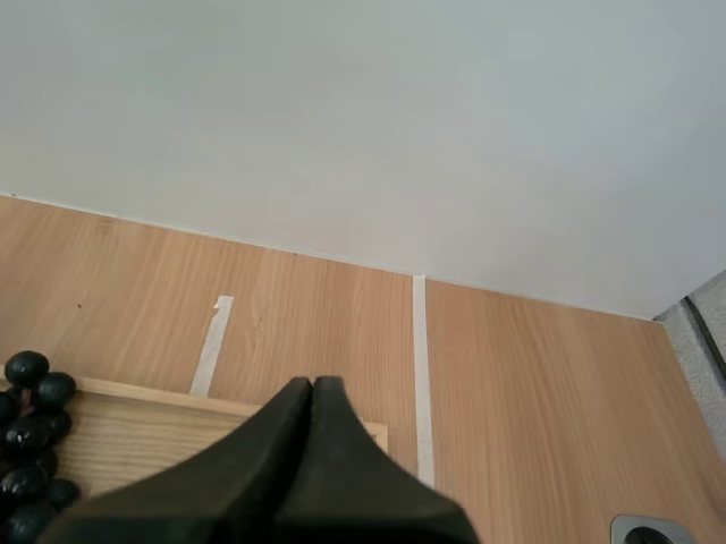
Length of the straight line joining the surface at x=636, y=376 and the surface at x=560, y=319 (inches)?
3.3
Length of the straight line joining the surface at x=213, y=197 and the surface at x=94, y=200 (inches)?
4.1
Length of the straight line joining the surface at x=27, y=42 and the surface at x=258, y=349 (inches)?
9.5
Depth estimate for the surface at x=560, y=319, please. Report lengths in inches.
16.9
Which is closer: the surface at x=62, y=297, the surface at x=636, y=376?
surface at x=62, y=297
